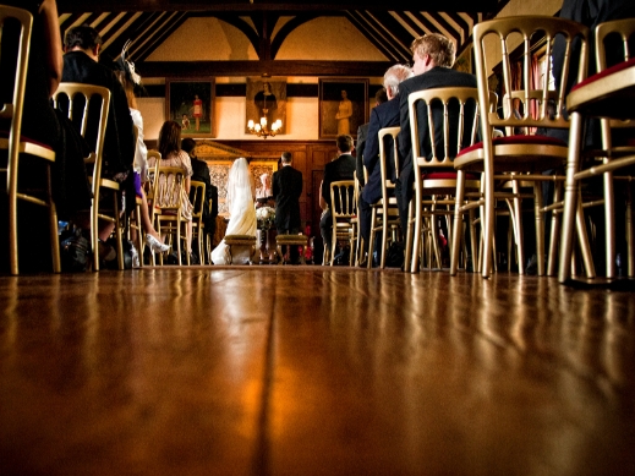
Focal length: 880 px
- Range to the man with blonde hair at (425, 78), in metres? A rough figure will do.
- 3.86 metres
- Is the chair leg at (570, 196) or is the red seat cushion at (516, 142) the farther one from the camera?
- The red seat cushion
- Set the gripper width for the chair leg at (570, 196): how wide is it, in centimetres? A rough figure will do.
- 3 centimetres
